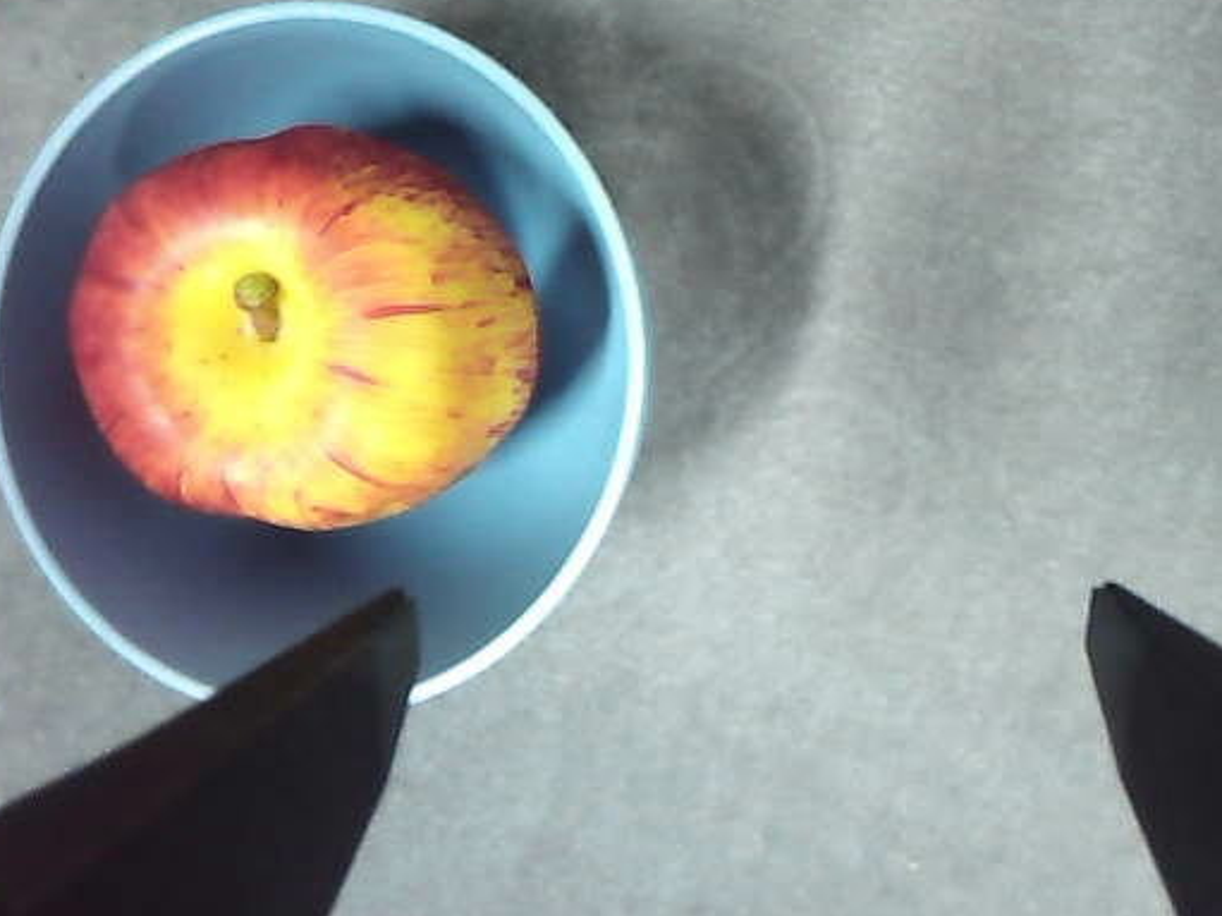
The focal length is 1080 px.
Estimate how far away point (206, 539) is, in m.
0.207
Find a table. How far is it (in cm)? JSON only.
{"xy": [1046, 223], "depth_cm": 21.9}
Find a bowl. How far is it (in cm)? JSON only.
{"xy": [522, 536], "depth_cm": 20.8}
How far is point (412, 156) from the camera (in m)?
0.197
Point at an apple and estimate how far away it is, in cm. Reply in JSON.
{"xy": [307, 326], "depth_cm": 17.6}
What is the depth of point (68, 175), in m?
0.190
